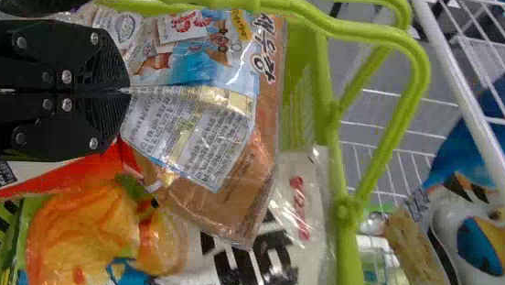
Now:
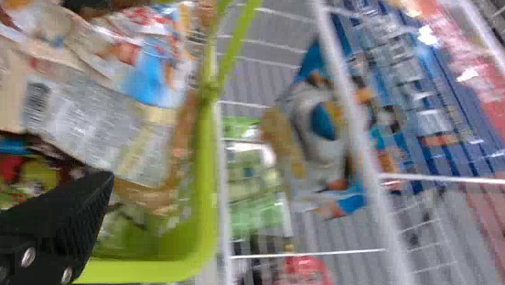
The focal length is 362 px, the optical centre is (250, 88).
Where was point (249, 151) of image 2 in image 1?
[369, 249]
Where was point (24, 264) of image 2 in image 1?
on the gripper
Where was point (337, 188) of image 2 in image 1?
out of view
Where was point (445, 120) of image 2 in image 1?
out of view
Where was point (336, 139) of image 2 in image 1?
[502, 275]
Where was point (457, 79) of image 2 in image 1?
out of view
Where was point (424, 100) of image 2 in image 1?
out of view
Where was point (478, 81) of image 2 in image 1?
out of view
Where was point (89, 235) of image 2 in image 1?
on the gripper
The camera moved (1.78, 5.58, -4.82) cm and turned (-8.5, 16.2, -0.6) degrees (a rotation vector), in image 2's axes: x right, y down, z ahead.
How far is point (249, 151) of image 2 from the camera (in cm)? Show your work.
Match in image 1: (369, 249)
Lens distortion: small
Corrected for the turn = (369, 249) rotated by (8.5, -16.2, 0.6) degrees = (258, 183)
Parallax in y = 183 - 151 = 32 px
Pixels from centre = 183 - 88 = 95 px
Depth = (focal length * move down - pixels from centre * move ahead) / parallax = (362 * 5.58 - 95 * (-4.82)) / 32 = (2019.96 - (-457.9)) / 32 = 2477.86 / 32 = 77.4 cm
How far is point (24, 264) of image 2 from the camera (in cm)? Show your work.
Match in image 1: it moves with the camera, so can't triangulate
Depth by eye ~ 10.2 cm
